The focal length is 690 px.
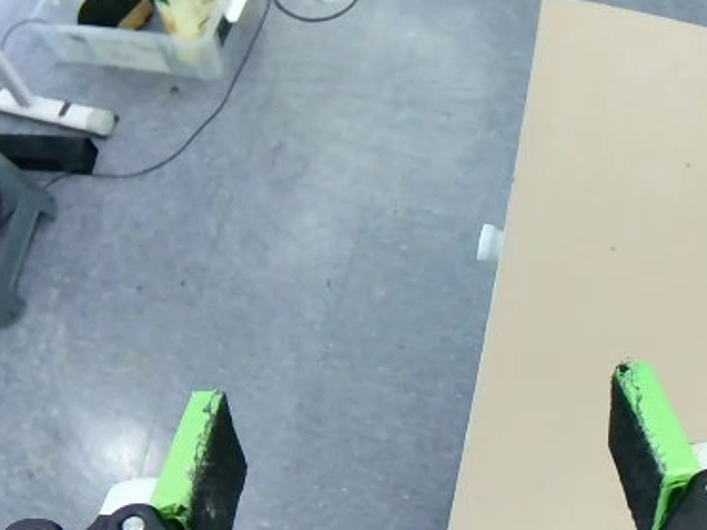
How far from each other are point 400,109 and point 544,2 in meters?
1.064

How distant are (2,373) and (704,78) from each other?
5.114ft

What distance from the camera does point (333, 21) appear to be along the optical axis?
1712 millimetres

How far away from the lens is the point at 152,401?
1.417 meters

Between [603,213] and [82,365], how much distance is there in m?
1.307

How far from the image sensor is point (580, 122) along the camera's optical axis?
49.1 cm

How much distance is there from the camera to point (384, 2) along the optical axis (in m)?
1.713

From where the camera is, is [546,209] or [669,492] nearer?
[669,492]

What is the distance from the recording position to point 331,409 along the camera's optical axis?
1361mm

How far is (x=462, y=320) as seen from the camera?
54.74 inches

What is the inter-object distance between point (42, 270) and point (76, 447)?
43.9 centimetres

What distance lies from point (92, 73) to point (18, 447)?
0.994 m

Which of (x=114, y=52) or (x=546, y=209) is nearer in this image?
(x=546, y=209)

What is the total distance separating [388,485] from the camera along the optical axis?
4.239 feet

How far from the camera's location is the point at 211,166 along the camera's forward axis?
160.0 centimetres

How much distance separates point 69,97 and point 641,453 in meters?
1.901

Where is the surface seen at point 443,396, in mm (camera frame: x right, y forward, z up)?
(174, 1339, -261)

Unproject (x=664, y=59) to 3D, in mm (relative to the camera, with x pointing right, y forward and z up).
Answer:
(251, 503, 167)

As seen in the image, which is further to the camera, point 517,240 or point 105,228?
point 105,228

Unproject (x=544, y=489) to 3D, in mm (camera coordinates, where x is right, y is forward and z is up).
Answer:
(115, 404, -142)

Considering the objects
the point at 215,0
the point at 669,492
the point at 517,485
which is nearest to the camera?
the point at 669,492

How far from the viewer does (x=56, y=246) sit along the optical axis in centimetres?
159.2

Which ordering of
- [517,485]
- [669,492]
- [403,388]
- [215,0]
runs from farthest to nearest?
1. [215,0]
2. [403,388]
3. [517,485]
4. [669,492]
